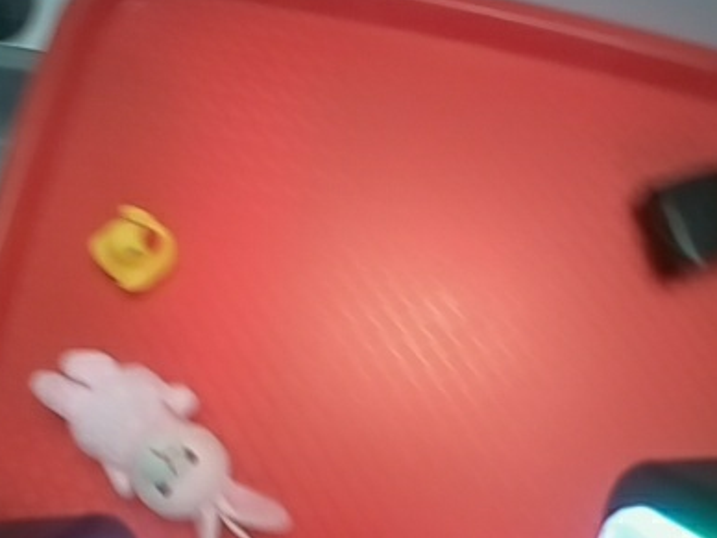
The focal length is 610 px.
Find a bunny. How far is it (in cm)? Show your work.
Position in the image: (126, 415)
Edge pixels: (76, 350), (223, 523)
Span in pixels = √((223 − 76)² + (523 − 350)²) = 227 px
Physical span ≈ 9.0 cm
Depth = focal length × physical span ÷ span in pixels = 610 × 9.0 ÷ 227 = 24.2 cm
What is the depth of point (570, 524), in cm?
25.8
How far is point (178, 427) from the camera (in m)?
0.231
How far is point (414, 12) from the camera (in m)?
0.289
